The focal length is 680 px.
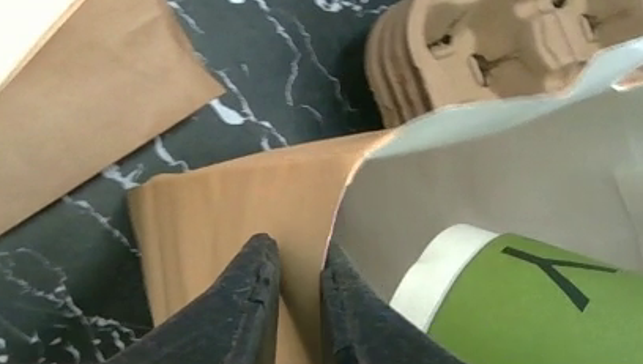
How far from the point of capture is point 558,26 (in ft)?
1.35

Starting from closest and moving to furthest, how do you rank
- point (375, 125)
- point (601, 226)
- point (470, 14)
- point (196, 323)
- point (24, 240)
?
point (196, 323)
point (601, 226)
point (24, 240)
point (470, 14)
point (375, 125)

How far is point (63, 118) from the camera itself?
32.0 centimetres

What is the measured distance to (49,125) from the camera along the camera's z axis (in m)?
0.32

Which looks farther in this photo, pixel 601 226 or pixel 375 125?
pixel 375 125

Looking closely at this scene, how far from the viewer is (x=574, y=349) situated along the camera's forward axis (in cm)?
15.8

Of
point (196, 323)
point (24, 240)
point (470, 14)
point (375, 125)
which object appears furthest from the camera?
point (375, 125)

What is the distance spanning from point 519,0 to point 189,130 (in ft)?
0.69

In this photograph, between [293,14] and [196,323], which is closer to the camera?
[196,323]

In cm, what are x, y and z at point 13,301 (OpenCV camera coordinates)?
(-15.8, 6.1, 34.6)

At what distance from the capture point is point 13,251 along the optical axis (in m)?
0.35

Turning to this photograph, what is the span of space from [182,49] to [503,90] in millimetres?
203

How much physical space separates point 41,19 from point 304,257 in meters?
0.24

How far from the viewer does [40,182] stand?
316mm

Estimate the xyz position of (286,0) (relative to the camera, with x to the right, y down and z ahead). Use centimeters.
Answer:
(-2.2, -11.3, 42.1)

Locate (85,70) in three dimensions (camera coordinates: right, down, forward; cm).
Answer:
(-11.4, -5.4, 32.5)

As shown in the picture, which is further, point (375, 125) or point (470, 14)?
point (375, 125)

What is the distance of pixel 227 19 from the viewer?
0.41 meters

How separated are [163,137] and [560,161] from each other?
9.07 inches

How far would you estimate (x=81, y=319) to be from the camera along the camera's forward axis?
36.0 cm

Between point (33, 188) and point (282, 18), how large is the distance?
18.5 cm

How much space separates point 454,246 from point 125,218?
0.23 meters

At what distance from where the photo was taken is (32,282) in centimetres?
35.1
